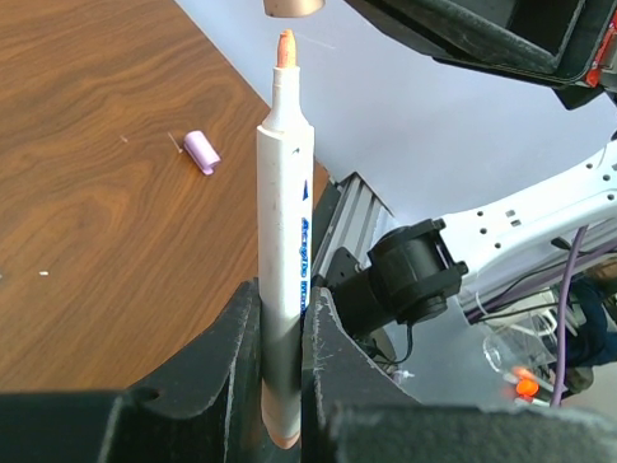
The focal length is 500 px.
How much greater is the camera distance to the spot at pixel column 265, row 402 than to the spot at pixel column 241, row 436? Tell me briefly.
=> My estimate is 43mm.
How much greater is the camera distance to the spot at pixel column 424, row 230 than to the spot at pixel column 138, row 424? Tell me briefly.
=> My estimate is 430mm.
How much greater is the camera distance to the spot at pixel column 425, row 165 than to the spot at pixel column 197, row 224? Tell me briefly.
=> My estimate is 287mm.
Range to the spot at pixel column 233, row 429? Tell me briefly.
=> Estimated at 79mm.
